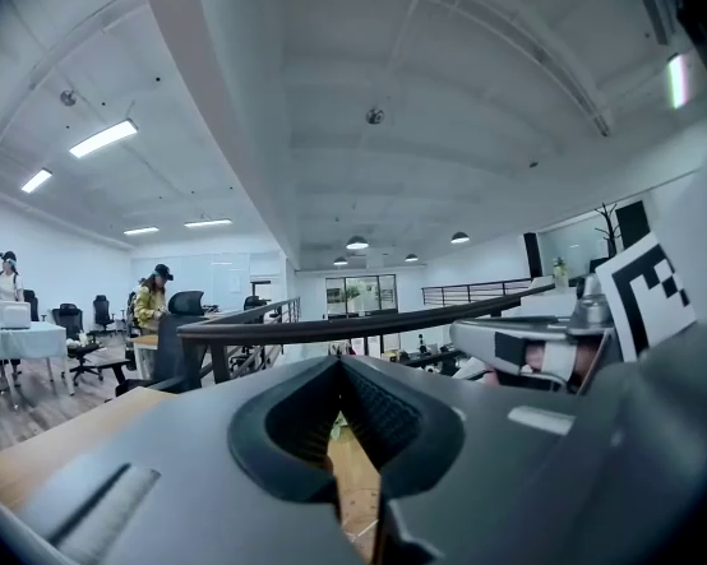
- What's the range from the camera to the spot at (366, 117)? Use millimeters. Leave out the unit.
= 1620
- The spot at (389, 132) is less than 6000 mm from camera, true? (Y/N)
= Y.
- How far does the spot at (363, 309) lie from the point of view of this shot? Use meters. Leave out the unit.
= 7.33
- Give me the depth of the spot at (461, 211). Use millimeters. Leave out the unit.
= 5888
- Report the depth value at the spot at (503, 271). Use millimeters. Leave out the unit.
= 5318
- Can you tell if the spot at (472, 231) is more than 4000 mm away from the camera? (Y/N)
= Y.
